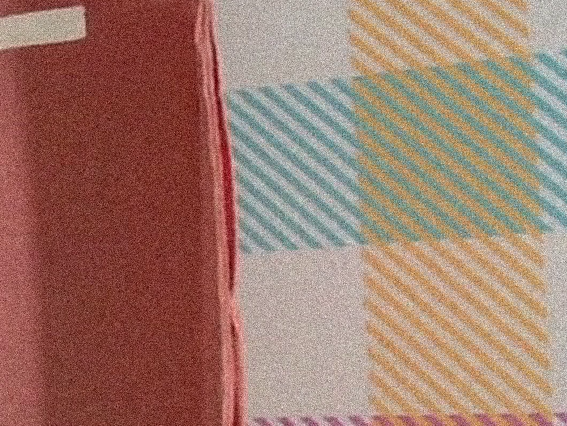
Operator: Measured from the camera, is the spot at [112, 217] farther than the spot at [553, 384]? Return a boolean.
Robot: False
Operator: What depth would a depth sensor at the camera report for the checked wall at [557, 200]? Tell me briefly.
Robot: Looks like 41.2 cm.
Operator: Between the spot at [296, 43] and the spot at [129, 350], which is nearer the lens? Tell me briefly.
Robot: The spot at [129, 350] is in front.
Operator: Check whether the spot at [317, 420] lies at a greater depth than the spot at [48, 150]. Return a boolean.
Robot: True
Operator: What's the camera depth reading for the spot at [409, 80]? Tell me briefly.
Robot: It's about 43.1 cm away.
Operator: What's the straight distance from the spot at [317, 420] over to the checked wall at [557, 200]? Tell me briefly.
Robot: approx 15.8 cm
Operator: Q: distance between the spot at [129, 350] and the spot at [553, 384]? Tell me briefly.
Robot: That's roughly 32.2 cm.
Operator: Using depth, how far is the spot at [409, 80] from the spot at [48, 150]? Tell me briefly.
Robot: About 31.9 cm, straight-line.
